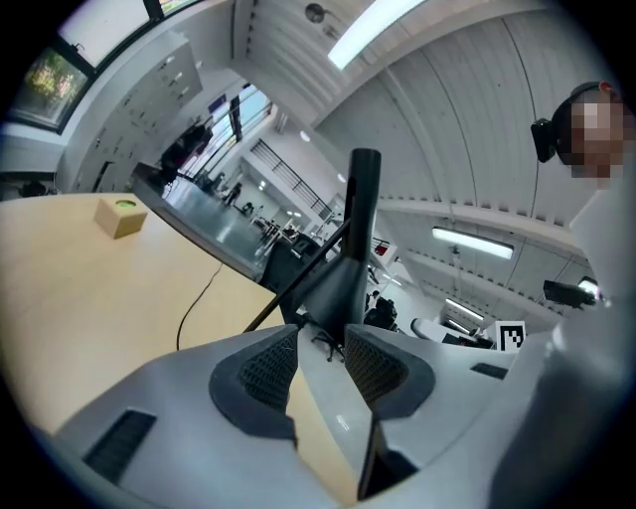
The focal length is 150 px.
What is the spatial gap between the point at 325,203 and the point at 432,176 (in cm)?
346.5

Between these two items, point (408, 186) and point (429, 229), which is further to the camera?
point (429, 229)

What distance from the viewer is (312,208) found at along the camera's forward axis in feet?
15.180

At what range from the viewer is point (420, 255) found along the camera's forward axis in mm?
3349

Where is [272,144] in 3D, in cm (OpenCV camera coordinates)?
(-135.8, -317.9, 376.8)

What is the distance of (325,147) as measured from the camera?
216.4 cm

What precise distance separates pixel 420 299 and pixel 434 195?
3.704 meters

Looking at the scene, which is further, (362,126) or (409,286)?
(409,286)

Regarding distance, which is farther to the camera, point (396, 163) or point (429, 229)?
point (429, 229)

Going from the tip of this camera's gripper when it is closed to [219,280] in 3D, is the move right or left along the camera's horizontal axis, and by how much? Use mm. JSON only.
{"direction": "left", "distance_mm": 410}

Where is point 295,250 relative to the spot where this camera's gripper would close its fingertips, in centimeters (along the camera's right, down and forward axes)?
(-16.1, -6.9, 86.9)

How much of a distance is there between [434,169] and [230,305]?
2.264m

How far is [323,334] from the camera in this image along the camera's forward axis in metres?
2.306

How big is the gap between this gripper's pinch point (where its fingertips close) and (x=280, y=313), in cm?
66.2

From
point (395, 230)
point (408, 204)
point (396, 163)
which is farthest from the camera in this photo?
point (395, 230)

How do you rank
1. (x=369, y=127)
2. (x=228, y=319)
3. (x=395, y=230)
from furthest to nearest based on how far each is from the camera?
(x=395, y=230)
(x=369, y=127)
(x=228, y=319)

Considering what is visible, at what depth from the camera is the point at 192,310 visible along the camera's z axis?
1.042 feet

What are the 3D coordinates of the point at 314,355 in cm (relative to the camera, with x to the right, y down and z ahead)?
(-5.9, 136.9, 176.5)

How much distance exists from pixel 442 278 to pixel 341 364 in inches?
136.43

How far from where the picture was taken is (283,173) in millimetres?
4104

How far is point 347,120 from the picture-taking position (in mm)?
1623

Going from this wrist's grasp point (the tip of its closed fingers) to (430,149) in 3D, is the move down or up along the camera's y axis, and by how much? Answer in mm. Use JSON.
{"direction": "up", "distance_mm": 1182}

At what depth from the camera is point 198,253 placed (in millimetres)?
577

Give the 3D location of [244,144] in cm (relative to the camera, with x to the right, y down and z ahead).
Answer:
(-219.4, -320.5, 363.3)

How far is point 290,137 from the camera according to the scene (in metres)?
3.753

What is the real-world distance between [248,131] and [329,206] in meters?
3.426

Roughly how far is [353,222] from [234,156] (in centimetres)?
521.5
